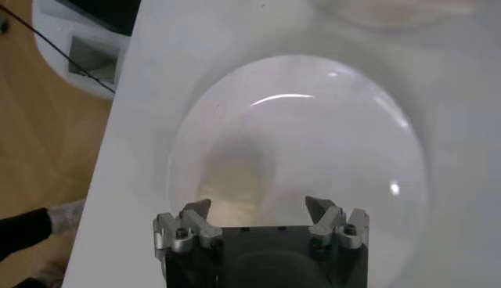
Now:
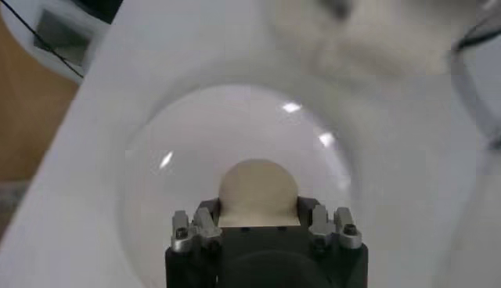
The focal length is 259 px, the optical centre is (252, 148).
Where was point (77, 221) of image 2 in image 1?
[133, 227]
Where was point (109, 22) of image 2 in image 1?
[130, 34]
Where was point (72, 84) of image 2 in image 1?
[108, 102]
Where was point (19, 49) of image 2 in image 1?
[59, 80]
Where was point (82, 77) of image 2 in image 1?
[114, 92]
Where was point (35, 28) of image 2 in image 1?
[69, 55]
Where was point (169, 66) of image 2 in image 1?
[197, 54]
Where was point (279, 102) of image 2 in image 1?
[321, 69]
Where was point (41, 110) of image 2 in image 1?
[86, 132]
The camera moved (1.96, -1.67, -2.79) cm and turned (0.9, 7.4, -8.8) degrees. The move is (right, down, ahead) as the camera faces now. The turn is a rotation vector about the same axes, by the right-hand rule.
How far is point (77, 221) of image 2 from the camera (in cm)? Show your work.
In image 1: (133, 227)
Lens distortion: small
Without the rotation = (133, 227) rotated by (-0.9, -7.4, 8.8) degrees = (77, 214)
Disparity in y = 214 - 221 = -7 px, too small to triangulate
Depth by eye ≈ 34.5 cm
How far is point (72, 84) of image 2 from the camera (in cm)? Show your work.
In image 1: (108, 102)
Lens distortion: small
Without the rotation = (108, 102) rotated by (-0.9, -7.4, 8.8) degrees = (71, 77)
Disparity in y = 77 - 84 = -7 px, too small to triangulate
Depth by eye ≈ 105.2 cm
